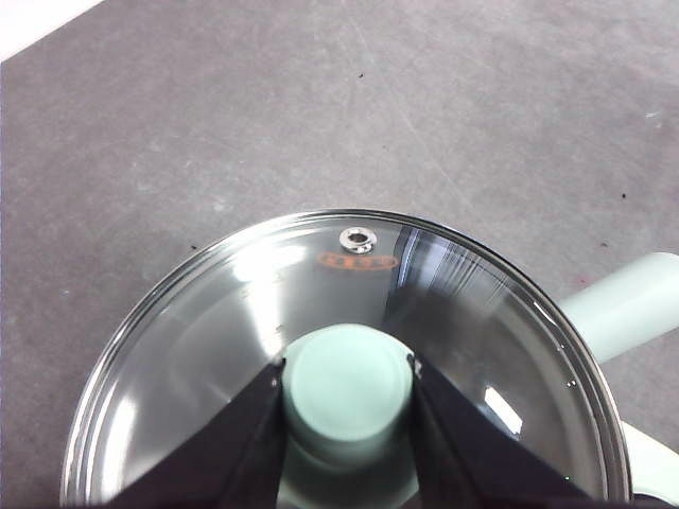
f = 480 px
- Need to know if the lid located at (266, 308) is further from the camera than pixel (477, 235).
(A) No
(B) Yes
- A
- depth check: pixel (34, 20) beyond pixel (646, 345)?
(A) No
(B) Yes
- B
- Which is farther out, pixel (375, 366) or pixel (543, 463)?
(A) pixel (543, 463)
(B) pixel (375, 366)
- B
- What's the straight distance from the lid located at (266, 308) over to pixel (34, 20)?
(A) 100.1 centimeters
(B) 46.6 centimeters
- B
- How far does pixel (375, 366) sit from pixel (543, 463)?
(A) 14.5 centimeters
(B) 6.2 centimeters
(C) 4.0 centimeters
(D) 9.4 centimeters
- C
